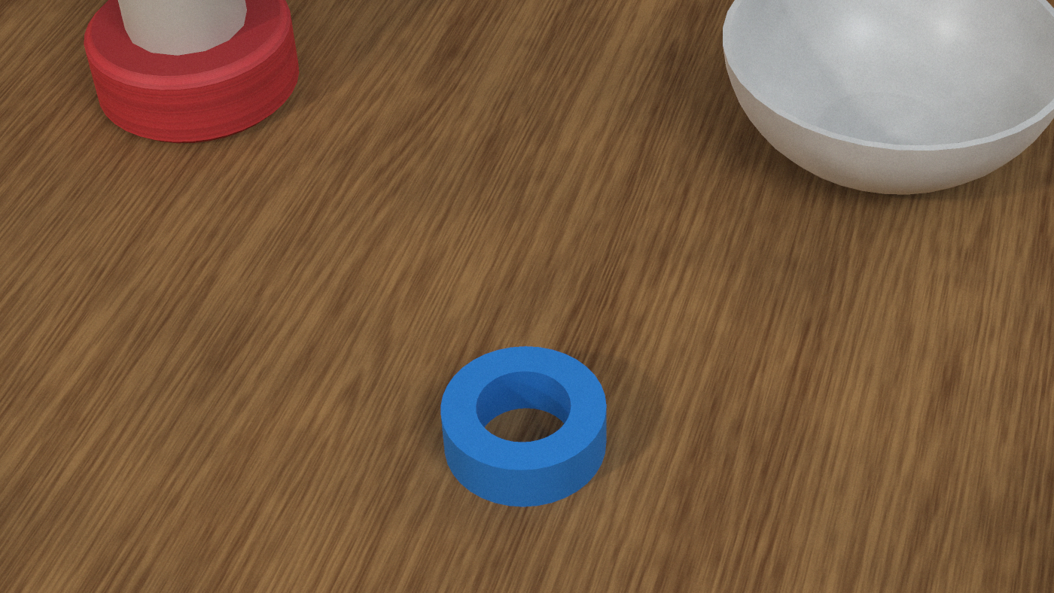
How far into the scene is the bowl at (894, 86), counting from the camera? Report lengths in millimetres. 693 mm
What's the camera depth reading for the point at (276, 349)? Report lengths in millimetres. 599 mm
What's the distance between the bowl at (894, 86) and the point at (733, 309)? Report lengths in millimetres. 150 mm
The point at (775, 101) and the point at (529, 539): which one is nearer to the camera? the point at (529, 539)
